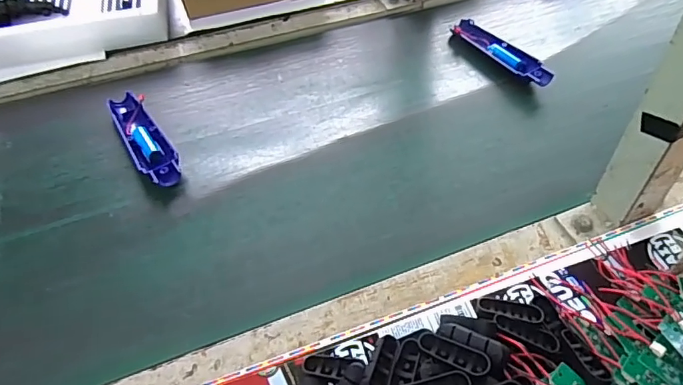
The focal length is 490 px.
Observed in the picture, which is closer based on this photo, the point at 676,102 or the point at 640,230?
the point at 676,102

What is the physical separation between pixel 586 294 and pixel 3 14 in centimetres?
78.8

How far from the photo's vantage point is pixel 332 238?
0.468 metres

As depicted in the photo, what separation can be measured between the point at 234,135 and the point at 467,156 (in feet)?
0.872

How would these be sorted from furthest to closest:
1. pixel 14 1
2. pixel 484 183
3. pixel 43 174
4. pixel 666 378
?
pixel 14 1 → pixel 43 174 → pixel 484 183 → pixel 666 378

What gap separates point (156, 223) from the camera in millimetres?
493

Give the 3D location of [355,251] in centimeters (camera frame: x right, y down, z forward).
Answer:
(1.5, 5.4, 45.6)

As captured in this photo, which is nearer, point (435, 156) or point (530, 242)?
point (530, 242)

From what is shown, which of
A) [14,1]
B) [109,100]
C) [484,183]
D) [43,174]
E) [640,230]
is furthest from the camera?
[14,1]

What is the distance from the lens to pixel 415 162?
519 millimetres

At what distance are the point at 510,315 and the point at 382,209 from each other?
0.165m

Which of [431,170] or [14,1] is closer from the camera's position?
[431,170]

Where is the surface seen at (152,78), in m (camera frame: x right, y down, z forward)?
(-0.246, -0.152, 0.661)

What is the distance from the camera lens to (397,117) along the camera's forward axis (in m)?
0.574

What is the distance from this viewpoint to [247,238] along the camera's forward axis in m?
0.469

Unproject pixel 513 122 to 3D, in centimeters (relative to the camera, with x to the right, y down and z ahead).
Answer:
(20.6, -8.3, 56.2)

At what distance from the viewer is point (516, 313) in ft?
1.213

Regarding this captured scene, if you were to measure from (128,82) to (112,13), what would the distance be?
0.112 metres

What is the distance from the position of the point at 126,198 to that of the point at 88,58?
0.265 meters

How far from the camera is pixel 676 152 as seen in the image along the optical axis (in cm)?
37.2

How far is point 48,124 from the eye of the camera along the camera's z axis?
0.604 meters

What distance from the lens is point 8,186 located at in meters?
0.548

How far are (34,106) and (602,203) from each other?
65.9 centimetres
